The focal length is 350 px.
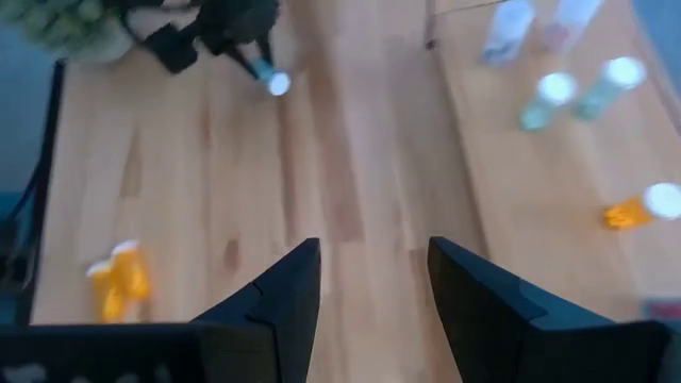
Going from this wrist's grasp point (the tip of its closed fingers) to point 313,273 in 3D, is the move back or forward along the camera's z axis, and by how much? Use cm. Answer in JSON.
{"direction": "back", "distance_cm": 2.3}

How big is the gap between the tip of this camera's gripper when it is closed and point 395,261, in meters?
0.268

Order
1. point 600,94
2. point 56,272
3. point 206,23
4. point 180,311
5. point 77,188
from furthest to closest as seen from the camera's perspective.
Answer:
point 77,188 > point 56,272 > point 180,311 > point 206,23 > point 600,94

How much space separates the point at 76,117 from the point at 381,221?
1.494ft

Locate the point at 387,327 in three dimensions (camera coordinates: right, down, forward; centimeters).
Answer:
(4.2, 13.8, 35.0)

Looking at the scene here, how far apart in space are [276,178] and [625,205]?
34.5cm

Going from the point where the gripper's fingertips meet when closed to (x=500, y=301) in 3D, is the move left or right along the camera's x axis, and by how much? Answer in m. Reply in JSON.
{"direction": "right", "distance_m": 0.019}

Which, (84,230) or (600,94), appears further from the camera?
(84,230)

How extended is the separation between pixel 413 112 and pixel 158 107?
344mm

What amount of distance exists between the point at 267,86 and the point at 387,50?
0.532 feet

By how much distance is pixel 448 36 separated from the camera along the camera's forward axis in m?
0.385

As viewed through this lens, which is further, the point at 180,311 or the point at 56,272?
the point at 56,272

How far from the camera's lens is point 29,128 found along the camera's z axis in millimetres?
487

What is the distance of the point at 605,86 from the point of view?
293 millimetres

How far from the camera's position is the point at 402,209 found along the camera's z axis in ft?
1.259

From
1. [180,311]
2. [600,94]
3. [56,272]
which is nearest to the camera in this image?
[600,94]

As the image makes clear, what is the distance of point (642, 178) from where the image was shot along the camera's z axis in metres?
0.314

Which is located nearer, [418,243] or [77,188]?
[418,243]

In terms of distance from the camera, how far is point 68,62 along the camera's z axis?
1.693 ft

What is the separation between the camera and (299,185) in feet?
1.336

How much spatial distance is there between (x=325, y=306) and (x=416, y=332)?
97mm

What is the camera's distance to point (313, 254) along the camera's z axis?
0.296ft

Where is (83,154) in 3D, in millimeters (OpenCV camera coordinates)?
(-357, -50, 461)

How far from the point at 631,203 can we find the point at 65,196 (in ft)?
2.045

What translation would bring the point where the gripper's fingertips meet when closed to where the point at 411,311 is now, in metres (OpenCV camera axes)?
(0.055, 0.103, 0.242)

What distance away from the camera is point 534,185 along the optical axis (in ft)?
1.070

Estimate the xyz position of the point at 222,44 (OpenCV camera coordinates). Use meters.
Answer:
(-0.126, -0.150, 0.346)
